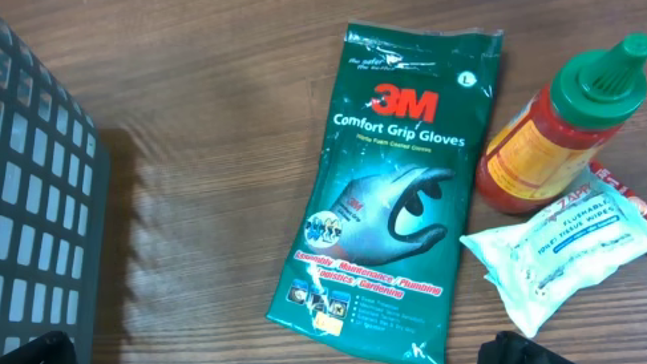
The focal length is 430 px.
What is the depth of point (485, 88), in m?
0.371
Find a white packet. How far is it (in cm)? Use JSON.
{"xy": [552, 255], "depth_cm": 30.4}
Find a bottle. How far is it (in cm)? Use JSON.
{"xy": [540, 153], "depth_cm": 26.0}
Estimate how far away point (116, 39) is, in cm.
48.7
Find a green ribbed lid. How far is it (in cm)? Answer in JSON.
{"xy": [598, 88], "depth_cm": 21.2}
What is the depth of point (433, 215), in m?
0.345
